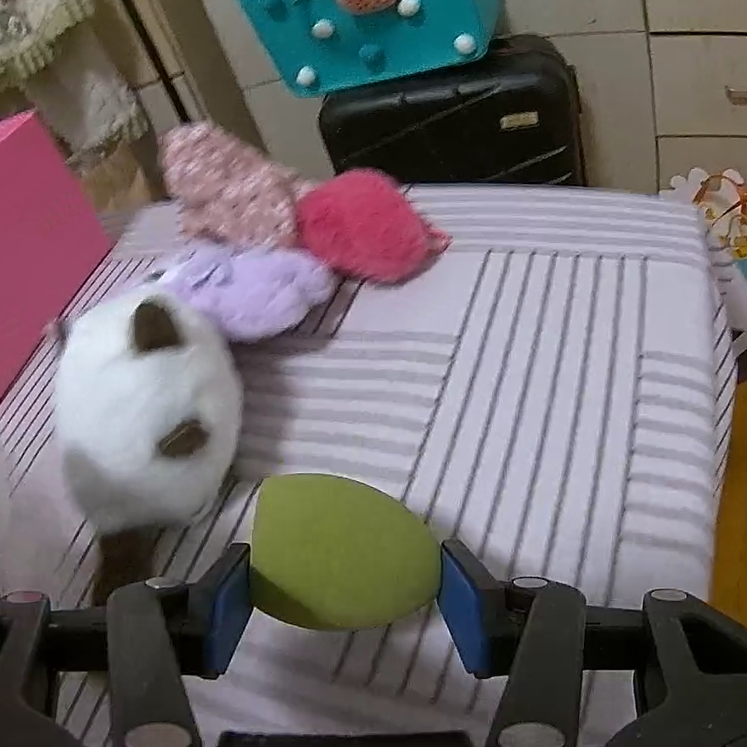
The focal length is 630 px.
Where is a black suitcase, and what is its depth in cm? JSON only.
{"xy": [496, 120], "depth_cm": 72.2}
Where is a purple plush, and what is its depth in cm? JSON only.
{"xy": [255, 292], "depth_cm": 24.1}
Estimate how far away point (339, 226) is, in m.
0.259
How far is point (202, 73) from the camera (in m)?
1.124
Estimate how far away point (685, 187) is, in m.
0.908
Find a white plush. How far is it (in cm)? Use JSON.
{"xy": [119, 395], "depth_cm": 18.1}
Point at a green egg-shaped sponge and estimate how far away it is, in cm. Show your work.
Position in the image: (340, 556)
Opposite edges: (345, 478), (345, 629)
Size in the image = 629 - 478 = 151 px
Real size ≈ 3.6 cm
Depth = focal length · real size / size in the image = 630 · 3.6 / 151 = 15.0 cm
